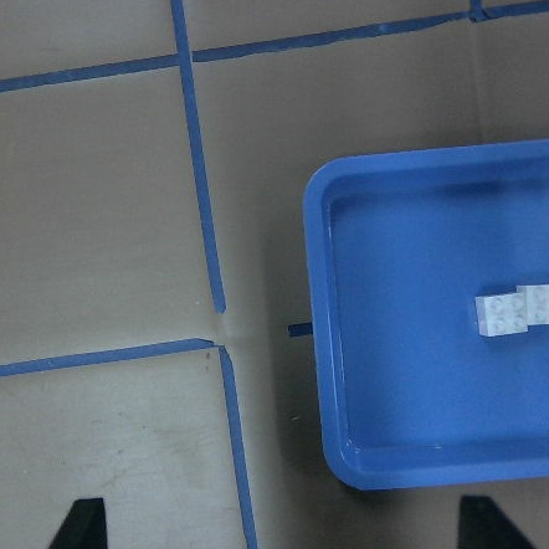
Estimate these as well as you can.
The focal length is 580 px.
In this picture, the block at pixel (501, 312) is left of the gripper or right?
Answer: The answer is right.
